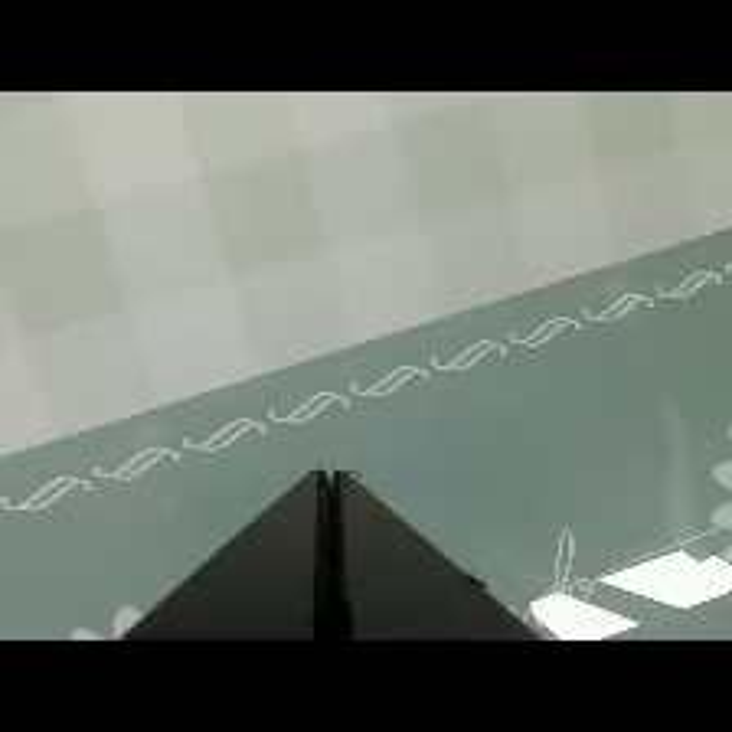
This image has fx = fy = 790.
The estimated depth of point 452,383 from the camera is 0.326 meters.
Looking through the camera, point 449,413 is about 0.327 meters away.
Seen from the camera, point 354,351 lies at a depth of 0.315 meters.
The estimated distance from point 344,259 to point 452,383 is 0.069 meters.
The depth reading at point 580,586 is 0.351 meters.
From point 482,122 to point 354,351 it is 0.105 meters.
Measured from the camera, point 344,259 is 0.309 meters away.
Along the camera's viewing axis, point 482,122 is 0.314 meters out.
